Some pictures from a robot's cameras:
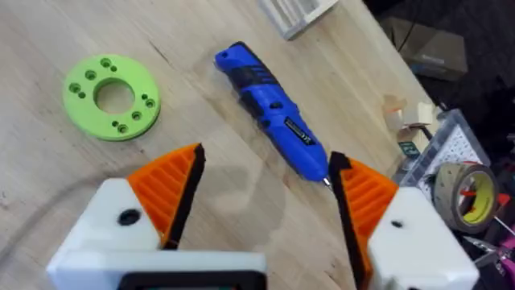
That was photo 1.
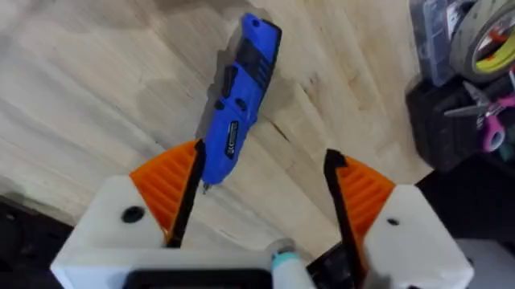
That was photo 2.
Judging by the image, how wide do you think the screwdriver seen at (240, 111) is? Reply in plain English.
My estimate is 4.6 cm.

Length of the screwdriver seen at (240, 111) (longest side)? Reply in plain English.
It's about 19.9 cm long.

